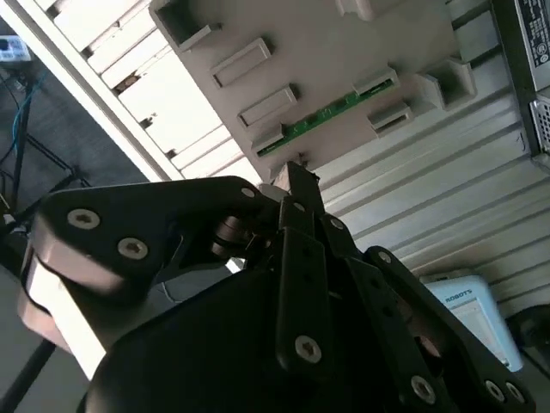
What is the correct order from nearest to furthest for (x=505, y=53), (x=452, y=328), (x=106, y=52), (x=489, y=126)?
(x=452, y=328) → (x=505, y=53) → (x=106, y=52) → (x=489, y=126)

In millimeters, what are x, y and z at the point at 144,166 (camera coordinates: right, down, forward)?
(-140, -41, 369)

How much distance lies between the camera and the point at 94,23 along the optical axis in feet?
0.99

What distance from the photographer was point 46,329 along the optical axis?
0.09 metres

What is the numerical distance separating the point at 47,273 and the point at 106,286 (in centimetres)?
1.4

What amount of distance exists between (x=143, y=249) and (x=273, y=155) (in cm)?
28.1

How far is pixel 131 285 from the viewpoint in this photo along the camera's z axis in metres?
0.07

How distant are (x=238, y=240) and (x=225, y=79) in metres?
0.23

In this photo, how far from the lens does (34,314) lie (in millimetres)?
84

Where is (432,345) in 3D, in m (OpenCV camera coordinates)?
(0.047, 0.041, 0.099)

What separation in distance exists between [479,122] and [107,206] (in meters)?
0.36

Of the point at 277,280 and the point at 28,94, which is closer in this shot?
the point at 277,280

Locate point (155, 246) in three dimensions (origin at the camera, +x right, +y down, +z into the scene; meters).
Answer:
(-0.028, 0.010, 0.079)

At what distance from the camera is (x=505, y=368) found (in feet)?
0.30

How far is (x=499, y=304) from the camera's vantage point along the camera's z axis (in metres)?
0.45

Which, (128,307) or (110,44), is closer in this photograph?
(128,307)

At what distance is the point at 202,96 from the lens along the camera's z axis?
330mm

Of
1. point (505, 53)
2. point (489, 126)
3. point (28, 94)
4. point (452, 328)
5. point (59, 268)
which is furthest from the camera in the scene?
point (28, 94)

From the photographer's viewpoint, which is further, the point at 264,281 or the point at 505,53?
the point at 505,53

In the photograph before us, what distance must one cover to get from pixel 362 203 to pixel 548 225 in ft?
0.72

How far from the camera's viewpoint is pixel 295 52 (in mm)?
301

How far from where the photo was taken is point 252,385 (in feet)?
0.21

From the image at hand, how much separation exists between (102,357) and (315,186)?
0.376 ft
